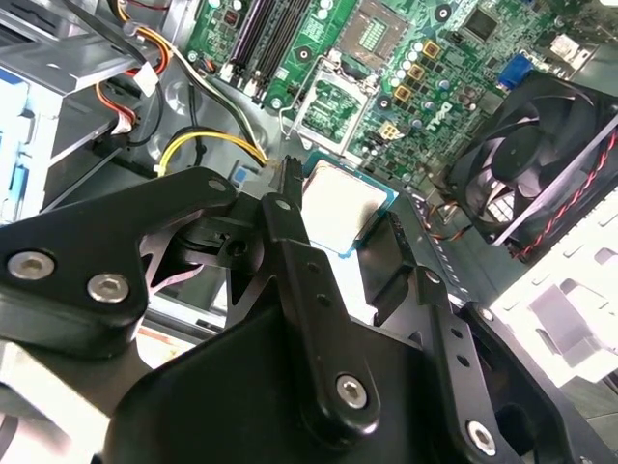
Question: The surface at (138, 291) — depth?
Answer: The depth is 6.8 centimeters.

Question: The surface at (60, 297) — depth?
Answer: The depth is 6.1 centimeters.

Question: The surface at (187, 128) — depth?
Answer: The depth is 28.1 centimeters.

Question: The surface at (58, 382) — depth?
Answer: The depth is 6.0 centimeters.

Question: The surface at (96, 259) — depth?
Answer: The depth is 7.0 centimeters.

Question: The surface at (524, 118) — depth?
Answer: The depth is 24.4 centimeters.

